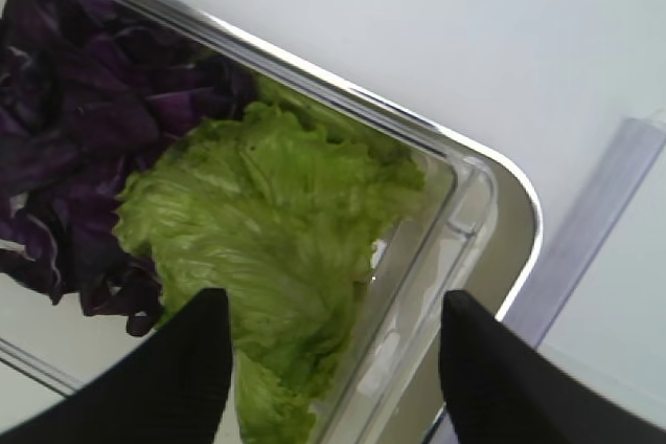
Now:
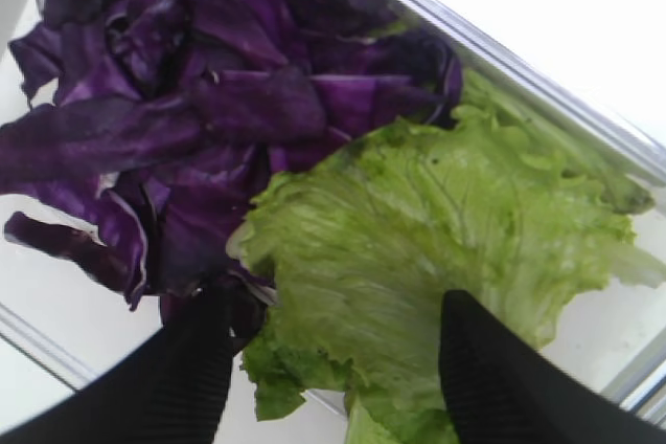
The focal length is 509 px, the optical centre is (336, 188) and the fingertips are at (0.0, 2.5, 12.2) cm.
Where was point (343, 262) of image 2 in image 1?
[197, 235]
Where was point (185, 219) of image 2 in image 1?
[85, 226]
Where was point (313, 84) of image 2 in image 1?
[144, 103]
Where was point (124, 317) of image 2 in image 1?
[59, 315]
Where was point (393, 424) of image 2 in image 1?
[271, 363]
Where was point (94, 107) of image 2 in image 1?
out of view
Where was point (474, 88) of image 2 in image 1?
[266, 89]
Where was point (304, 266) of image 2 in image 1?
[170, 243]
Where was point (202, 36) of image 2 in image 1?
[65, 81]
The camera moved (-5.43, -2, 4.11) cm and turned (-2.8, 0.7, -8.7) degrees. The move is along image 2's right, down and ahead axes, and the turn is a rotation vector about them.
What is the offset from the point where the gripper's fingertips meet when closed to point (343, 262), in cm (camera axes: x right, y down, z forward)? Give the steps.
Same point in image 1: (197, 235)
Lens distortion: small
With the camera's turn undone = (197, 235) rotated by (2.8, -0.7, 8.7) degrees = (187, 188)
Disparity in x = 187 - 343 = -156 px
Pixels from centre = 187 - 336 = -149 px
Depth = (focal length * move right - pixels from centre * move ahead) / disparity = (509 * (-5.43) - (-149) * 4.11) / (-156) = (-2763.87 - (-612.39)) / (-156) = -2151.48 / (-156) = 13.8 cm
Right of the camera = (x - centre x) * depth / focal length = (343 - 336) * 13.8 / 509 = 0.2 cm
Down from the camera = (y - centre y) * depth / focal length = (262 - 188) * 13.8 / 509 = 2.0 cm
Offset = (right, down, depth) - fingertips = (0.2, 2.0, 13.8) - (0.0, 2.5, 12.2) = (0.2, -0.5, 1.6) cm
Between the fingers? no
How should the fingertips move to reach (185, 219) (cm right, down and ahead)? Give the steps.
Same point in image 1: (85, 226)
Lens distortion: small
With the camera's turn undone = (85, 226) rotated by (2.8, -0.7, 8.7) degrees = (76, 162)
Disparity in x = 76 - 185 = -109 px
Pixels from centre = 76 - 336 = -260 px
Depth = (focal length * move right - pixels from centre * move ahead) / disparity = (509 * (-5.43) - (-260) * 4.11) / (-109) = (-2763.87 - (-1068.6)) / (-109) = -1695.27 / (-109) = 15.6 cm
Right of the camera = (x - centre x) * depth / focal length = (185 - 336) * 15.6 / 509 = -4.6 cm
Down from the camera = (y - centre y) * depth / focal length = (219 - 188) * 15.6 / 509 = 1.0 cm
Offset = (right, down, depth) - fingertips = (-4.6, 1.0, 15.6) - (0.0, 2.5, 12.2) = (-4.6, -1.5, 3.4) cm
Between the fingers? no
